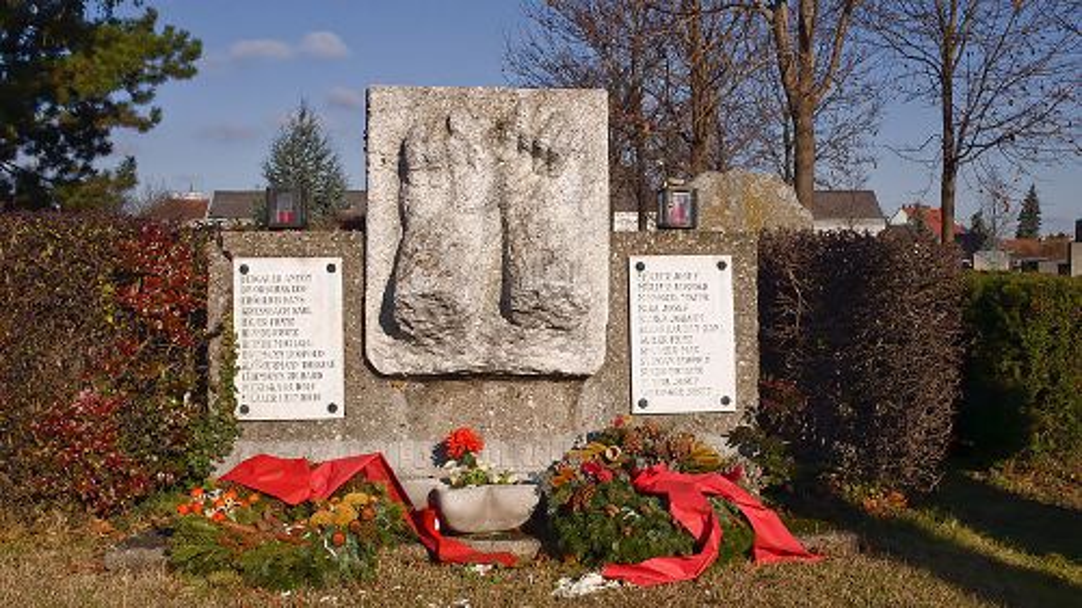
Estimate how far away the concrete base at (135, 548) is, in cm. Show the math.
Edge pixels: (103, 557), (167, 546)
Real span ≈ 32.5 cm
Span in pixels = √((167 − 103)² + (557 − 546)²) = 65 px
Focal length ≈ 1180 px
Depth = focal length × real span ÷ span in pixels = 1180 × 32.5 ÷ 65 = 590.0 cm
